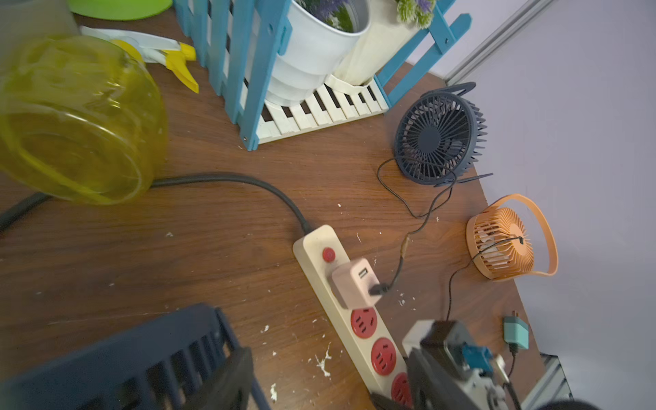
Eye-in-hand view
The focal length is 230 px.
### Figure out the distance from the fingertips to the pink adapter near (x=352, y=284). Answer in millimetres. Roughly is fine.
135

### Is the tool tip closer to the cream power strip near (x=311, y=245) or the dark blue fan near (x=438, y=137)?
cream power strip

### Is the yellow spray bottle near (x=77, y=117) right of the gripper or left of it?
left

### Camera frame question: should the TCP go up or down to point at the yellow spray bottle near (x=77, y=117)?
up

### How far forward, along the gripper's axis, is the yellow spray bottle near (x=77, y=117) from the tips of the jaws? Answer in millimetres. Roughly is fine.
89

